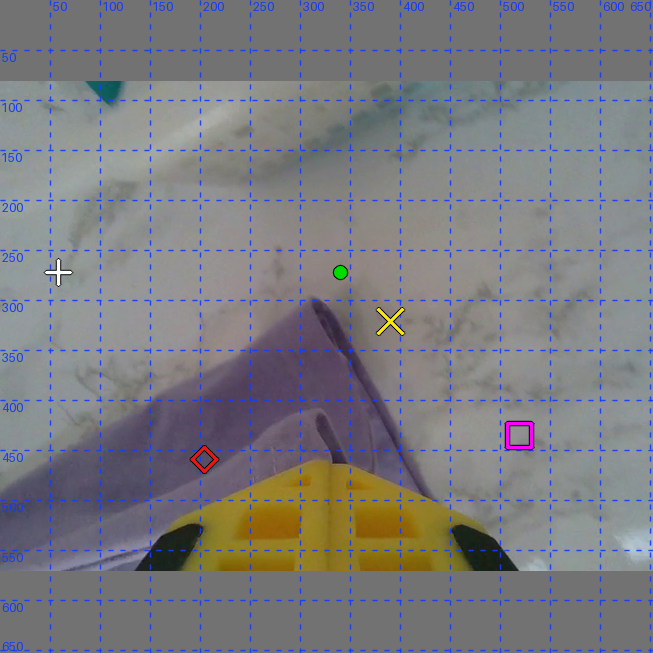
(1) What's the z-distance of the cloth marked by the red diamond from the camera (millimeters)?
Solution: about 200 millimetres
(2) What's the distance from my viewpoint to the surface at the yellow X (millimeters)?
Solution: about 170 millimetres
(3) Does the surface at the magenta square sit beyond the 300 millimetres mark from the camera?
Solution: no
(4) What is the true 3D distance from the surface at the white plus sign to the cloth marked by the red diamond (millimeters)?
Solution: about 145 millimetres
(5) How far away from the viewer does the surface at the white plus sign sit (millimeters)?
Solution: about 238 millimetres
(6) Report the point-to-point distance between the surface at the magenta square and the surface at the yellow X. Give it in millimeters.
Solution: about 67 millimetres
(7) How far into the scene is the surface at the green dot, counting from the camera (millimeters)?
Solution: about 178 millimetres
